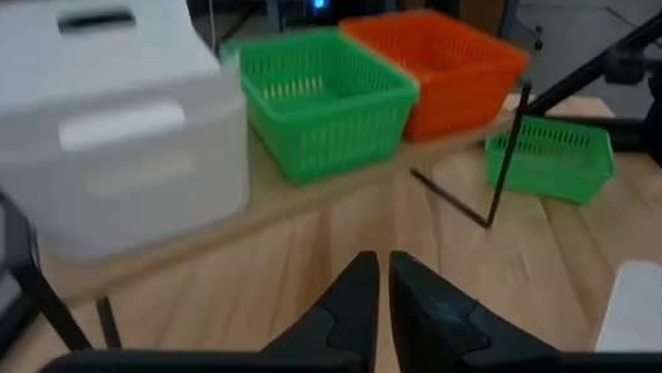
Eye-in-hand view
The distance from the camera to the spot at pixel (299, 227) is 49.4 cm.
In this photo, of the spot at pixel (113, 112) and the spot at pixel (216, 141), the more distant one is the spot at pixel (216, 141).
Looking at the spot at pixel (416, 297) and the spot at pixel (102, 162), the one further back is the spot at pixel (102, 162).
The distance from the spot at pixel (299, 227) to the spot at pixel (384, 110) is 23.5 cm.
